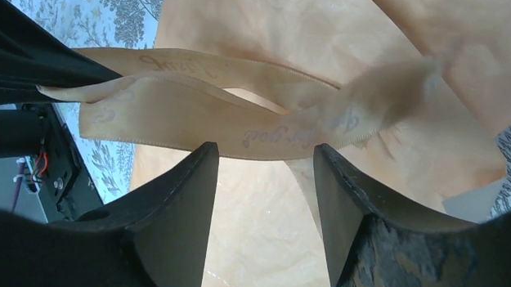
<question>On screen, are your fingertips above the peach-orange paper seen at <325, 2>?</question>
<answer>No</answer>
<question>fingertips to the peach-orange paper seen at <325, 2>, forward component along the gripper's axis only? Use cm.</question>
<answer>5.1 cm</answer>
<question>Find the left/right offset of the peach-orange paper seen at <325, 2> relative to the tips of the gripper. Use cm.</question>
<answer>Right 2.6 cm</answer>
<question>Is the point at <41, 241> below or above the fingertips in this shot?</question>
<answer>Below</answer>
